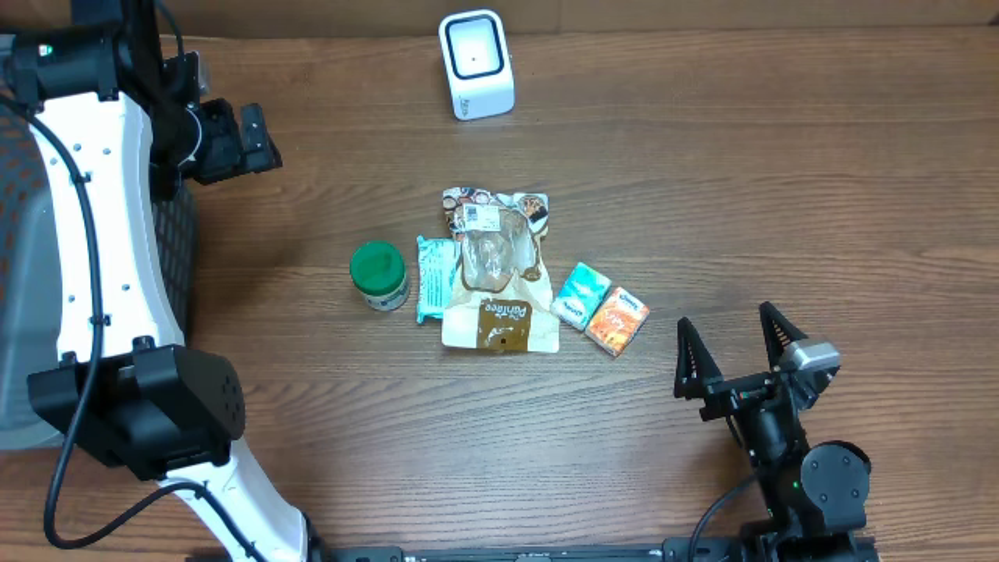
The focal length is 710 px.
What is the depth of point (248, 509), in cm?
58.5
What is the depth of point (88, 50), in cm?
47.8
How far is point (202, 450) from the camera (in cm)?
50.9
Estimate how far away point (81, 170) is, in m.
0.462
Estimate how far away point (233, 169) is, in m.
0.663
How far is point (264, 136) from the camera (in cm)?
67.7
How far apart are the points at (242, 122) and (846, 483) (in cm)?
62.8
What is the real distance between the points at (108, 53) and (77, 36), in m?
0.026
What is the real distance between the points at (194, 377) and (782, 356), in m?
0.575
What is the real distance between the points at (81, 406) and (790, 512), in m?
0.578
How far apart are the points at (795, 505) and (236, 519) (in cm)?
47.6
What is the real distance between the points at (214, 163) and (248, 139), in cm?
4.2
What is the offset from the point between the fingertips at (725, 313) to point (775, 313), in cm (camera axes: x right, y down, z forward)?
5.0, 0.0, -0.4
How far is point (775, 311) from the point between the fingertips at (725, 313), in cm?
5.1
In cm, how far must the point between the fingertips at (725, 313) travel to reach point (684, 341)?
5.6
